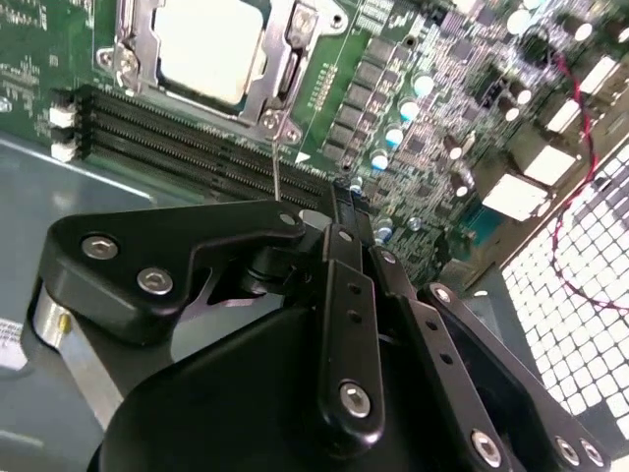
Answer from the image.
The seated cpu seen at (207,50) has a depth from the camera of 0.167 metres.
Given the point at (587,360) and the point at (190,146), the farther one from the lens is the point at (190,146).
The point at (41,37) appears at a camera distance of 0.180 metres.
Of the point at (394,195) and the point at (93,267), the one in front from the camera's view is the point at (93,267).
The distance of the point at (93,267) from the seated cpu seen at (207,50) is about 0.132 metres.
